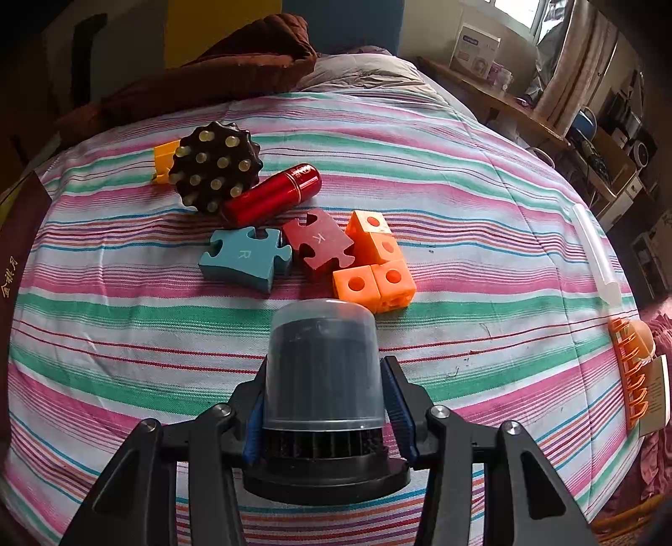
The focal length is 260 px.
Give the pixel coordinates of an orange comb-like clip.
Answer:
[630, 369]

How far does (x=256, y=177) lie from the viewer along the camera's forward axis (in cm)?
15.5

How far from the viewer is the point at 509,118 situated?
20.59 inches

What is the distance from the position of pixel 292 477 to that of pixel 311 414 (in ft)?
0.070

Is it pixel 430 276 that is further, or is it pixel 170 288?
pixel 430 276

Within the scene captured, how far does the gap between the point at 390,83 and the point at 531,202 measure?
1.067 feet

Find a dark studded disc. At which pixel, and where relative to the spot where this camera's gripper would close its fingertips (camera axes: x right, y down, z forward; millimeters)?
[214,167], offset (-73, -114, 5)

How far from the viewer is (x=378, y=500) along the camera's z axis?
8.9 cm

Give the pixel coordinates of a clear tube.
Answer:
(596, 256)

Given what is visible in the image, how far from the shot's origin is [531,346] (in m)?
0.137

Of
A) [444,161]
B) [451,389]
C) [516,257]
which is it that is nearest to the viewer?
[451,389]

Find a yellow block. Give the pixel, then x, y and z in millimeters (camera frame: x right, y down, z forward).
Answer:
(164, 161), at (-138, -110, 162)

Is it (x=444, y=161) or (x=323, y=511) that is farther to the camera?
(x=444, y=161)

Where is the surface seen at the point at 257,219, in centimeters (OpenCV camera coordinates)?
(-4.4, -4.5, 14.8)

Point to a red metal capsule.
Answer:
[273, 193]

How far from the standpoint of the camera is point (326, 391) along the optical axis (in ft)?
0.256

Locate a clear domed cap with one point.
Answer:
[324, 358]

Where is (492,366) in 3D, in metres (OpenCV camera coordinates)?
(0.097, 0.044, 0.128)

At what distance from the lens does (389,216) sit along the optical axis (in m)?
0.178

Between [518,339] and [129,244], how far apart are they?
280 millimetres

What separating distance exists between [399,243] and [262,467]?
0.496 ft

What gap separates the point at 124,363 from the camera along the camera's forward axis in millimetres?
105

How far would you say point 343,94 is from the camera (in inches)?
12.44
